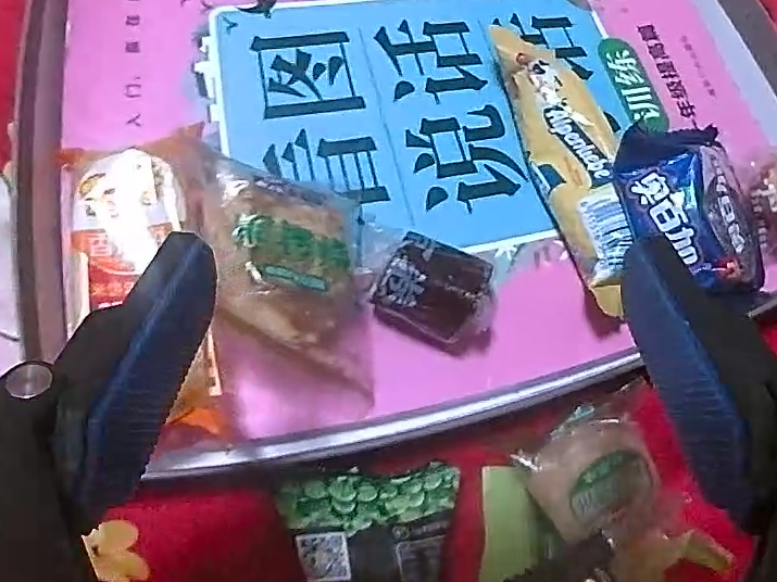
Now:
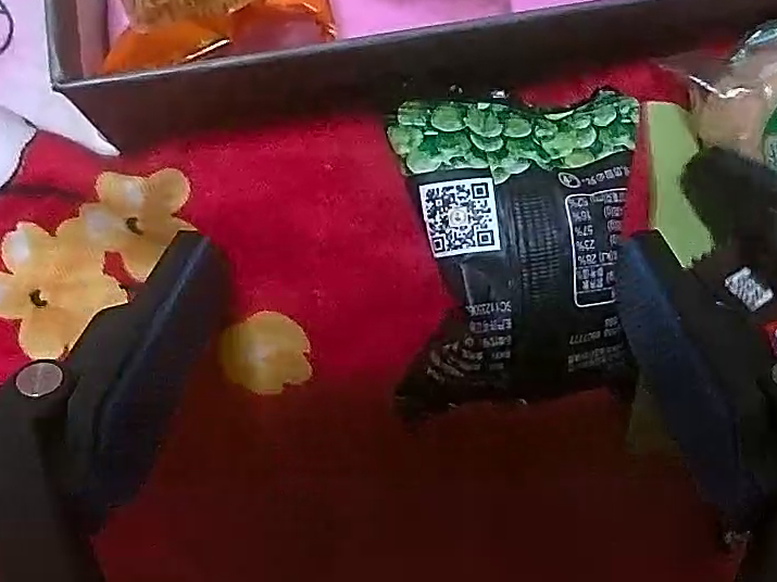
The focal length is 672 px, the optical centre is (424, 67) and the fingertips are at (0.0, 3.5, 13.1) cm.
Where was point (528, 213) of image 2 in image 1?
[369, 557]
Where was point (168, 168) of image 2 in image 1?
[121, 519]
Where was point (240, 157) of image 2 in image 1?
[169, 513]
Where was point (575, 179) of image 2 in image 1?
[405, 531]
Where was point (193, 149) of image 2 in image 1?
[137, 505]
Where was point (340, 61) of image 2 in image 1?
[235, 465]
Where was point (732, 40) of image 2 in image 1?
[556, 415]
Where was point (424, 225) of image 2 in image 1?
[299, 561]
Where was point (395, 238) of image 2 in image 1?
[280, 565]
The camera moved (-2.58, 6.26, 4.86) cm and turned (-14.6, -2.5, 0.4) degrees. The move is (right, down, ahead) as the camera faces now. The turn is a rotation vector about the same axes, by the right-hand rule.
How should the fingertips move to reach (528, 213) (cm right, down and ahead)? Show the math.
Match in image 1: (369, 557)
Lens distortion: too large to triangulate
Depth by eye ~ 11.6 cm
Right of the camera = (x - centre x) * depth / focal length = (528 - 424) * 11.6 / 672 = 1.8 cm
Down from the camera = (y - centre y) * depth / focal length = (213 - 67) * 11.6 / 672 = 2.5 cm
From the fingertips = (right, down, depth) - fingertips = (1.8, 2.5, 11.6) - (0.0, 3.5, 13.1) = (1.8, -1.0, -1.5) cm
If I closed now, would that point be between the fingertips? maybe
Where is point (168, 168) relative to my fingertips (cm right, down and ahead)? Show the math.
Match in image 1: (121, 519)
Lens distortion: too large to triangulate
Depth by eye ~ 11.5 cm
Right of the camera ~ -4.6 cm
Down from the camera ~ 1.8 cm
From the fingertips = (right, down, depth) - fingertips = (-4.6, 1.8, 11.5) - (0.0, 3.5, 13.1) = (-4.6, -1.7, -1.6) cm
If I closed now, would that point be between the fingertips? no
